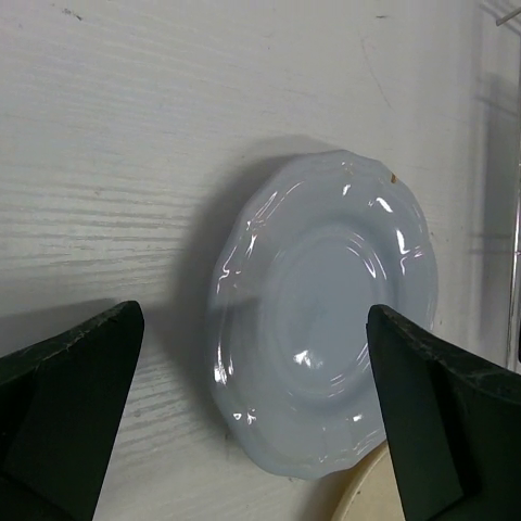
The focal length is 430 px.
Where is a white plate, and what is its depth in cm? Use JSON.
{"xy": [330, 243], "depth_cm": 21.2}
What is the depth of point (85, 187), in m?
0.14
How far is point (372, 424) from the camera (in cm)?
22.1
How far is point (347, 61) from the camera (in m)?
0.22
